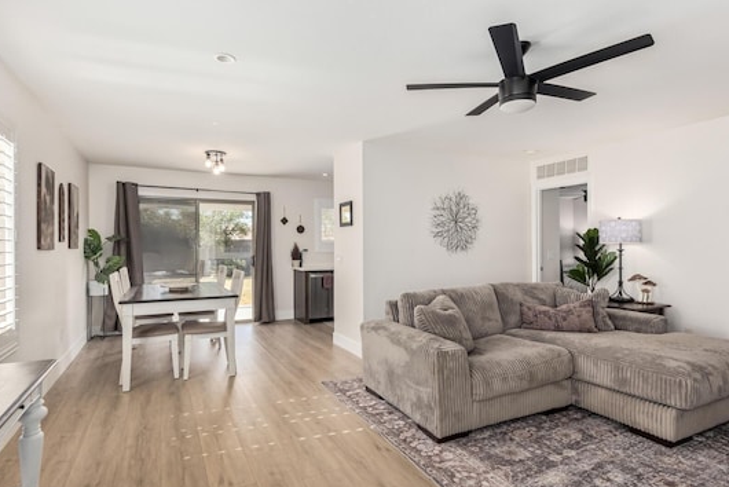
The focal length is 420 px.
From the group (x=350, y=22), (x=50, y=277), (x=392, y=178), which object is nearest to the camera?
(x=350, y=22)

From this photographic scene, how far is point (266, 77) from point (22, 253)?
2165 mm

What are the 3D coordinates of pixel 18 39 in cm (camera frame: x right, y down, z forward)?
(-197, -116, 236)

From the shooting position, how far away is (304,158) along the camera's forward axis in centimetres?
565

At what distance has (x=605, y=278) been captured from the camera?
5.05m

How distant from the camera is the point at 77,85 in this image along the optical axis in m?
3.04

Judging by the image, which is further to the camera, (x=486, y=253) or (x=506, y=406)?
(x=486, y=253)

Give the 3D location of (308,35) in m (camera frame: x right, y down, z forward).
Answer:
(-0.31, -1.16, 2.35)

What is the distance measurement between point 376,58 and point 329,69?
1.14ft

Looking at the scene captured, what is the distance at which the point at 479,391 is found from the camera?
9.09ft

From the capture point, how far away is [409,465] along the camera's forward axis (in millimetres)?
2441

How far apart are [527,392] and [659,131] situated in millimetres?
3262

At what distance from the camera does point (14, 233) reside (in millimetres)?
2758

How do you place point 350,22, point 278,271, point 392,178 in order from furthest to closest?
point 278,271 → point 392,178 → point 350,22

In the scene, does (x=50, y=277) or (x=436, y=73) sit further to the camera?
(x=50, y=277)

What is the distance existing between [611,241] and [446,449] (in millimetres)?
3160

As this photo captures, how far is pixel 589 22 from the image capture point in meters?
2.25

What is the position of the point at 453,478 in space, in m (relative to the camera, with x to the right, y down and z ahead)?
(0.48, 1.27, 2.29)

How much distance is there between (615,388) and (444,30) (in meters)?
2.57

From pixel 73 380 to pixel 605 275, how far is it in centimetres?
573

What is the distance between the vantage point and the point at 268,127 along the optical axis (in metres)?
4.15

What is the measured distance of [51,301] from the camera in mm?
3778

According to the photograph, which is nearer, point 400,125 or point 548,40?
point 548,40
